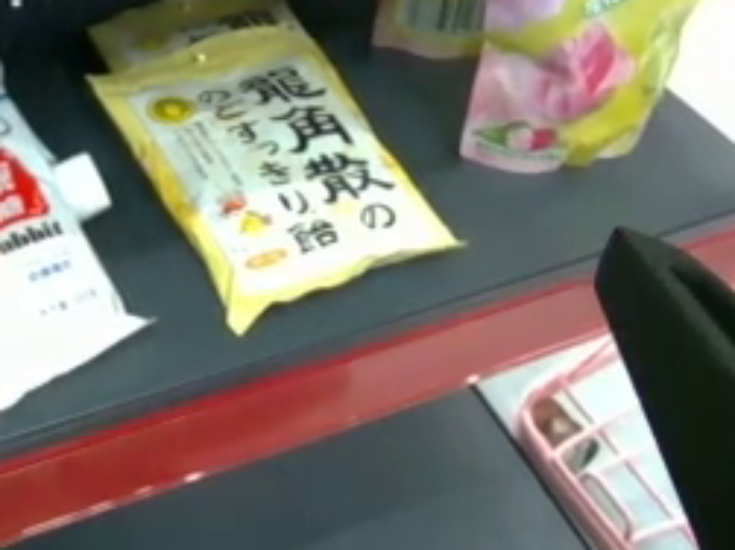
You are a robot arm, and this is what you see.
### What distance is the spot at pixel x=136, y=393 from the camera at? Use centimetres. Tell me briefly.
Approximately 42.2 cm.

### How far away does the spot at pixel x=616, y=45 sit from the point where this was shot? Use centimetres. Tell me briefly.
The depth is 53.5 cm.

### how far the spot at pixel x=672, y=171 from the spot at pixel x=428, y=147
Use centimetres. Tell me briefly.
About 13.7 cm.

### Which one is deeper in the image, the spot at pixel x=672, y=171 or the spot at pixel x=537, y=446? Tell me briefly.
I'd go with the spot at pixel x=537, y=446.

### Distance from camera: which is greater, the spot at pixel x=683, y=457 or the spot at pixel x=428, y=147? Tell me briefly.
It's the spot at pixel x=428, y=147.

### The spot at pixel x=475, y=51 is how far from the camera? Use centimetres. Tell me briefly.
About 63.4 cm.

